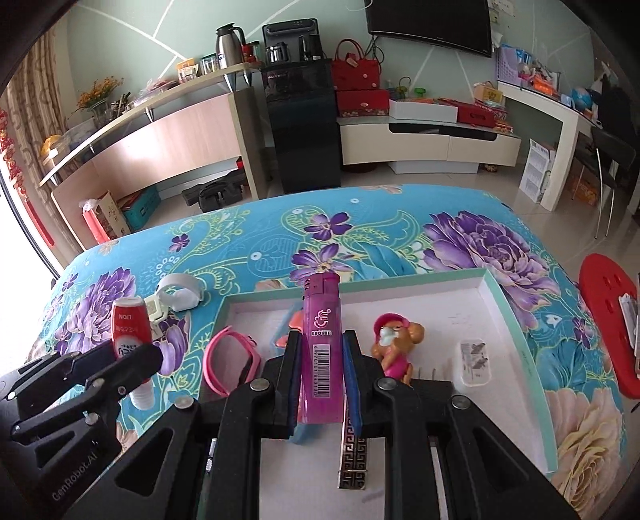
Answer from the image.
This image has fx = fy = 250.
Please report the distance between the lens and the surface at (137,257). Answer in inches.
Close to 14.3 inches.
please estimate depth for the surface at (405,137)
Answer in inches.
43.8 inches, roughly.
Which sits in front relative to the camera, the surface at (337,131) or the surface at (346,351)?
The surface at (346,351), I think.
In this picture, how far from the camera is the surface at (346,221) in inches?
It's about 13.6 inches away.
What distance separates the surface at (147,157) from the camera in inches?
The depth is 44.2 inches.
